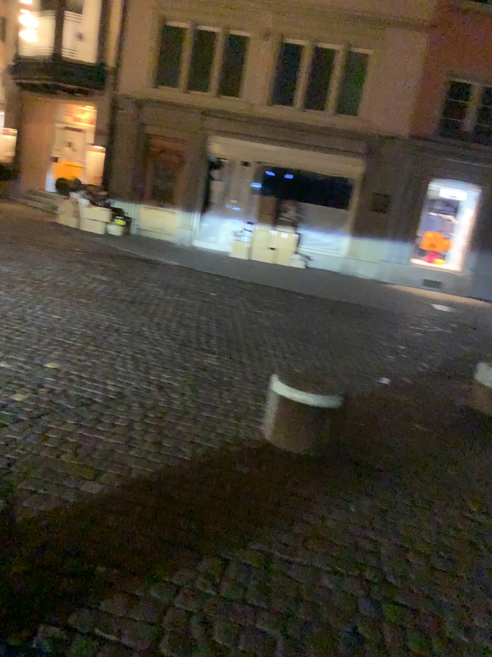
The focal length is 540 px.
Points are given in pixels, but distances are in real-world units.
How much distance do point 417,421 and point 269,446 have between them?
1504 mm

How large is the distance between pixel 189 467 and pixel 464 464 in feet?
5.87

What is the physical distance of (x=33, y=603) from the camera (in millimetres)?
1731

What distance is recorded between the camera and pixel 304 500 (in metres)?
2.70

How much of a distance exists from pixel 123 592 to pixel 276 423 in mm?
1570

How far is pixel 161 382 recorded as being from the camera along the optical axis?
406 cm

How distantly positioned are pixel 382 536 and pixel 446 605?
442 mm

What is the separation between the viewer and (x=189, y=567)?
81.0 inches

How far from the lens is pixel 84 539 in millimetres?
2127

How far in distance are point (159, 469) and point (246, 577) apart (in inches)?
34.2

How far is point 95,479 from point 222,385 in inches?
70.0

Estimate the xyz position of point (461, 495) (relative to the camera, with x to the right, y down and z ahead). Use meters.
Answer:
(1.20, 0.97, 3.02)

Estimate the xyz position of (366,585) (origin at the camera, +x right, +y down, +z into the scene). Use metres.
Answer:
(0.48, 1.04, 2.14)

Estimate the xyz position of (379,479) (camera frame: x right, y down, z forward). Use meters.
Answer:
(0.75, 0.89, 3.05)

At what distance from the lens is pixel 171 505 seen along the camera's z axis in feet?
8.08

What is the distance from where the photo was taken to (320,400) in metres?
3.17

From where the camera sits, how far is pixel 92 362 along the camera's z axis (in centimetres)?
419

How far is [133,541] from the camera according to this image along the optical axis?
2.16 metres
